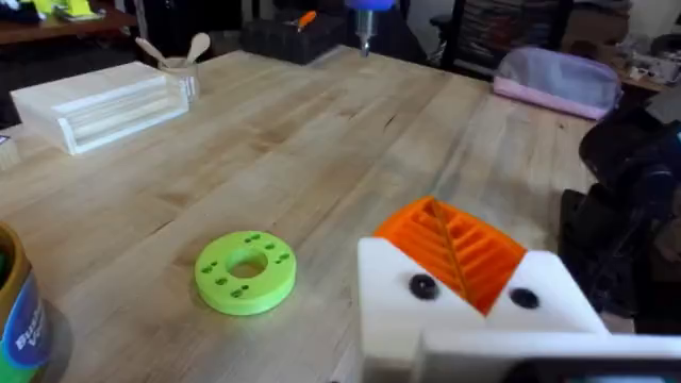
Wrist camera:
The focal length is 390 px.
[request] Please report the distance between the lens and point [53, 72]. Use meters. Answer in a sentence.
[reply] Measured from the camera, point [53, 72] is 2.796 meters away.
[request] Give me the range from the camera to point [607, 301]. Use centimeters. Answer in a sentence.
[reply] The camera sees point [607, 301] at a depth of 38.3 centimeters.
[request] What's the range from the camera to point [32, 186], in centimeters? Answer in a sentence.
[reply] The distance between the lens and point [32, 186] is 45.5 centimeters.
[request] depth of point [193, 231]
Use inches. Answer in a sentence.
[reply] The estimated depth of point [193, 231] from the camera is 16.5 inches.
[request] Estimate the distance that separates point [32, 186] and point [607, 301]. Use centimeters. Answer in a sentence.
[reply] A string stretched from point [32, 186] to point [607, 301] would measure 63.9 centimeters.
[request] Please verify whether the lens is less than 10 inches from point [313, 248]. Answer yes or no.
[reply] No
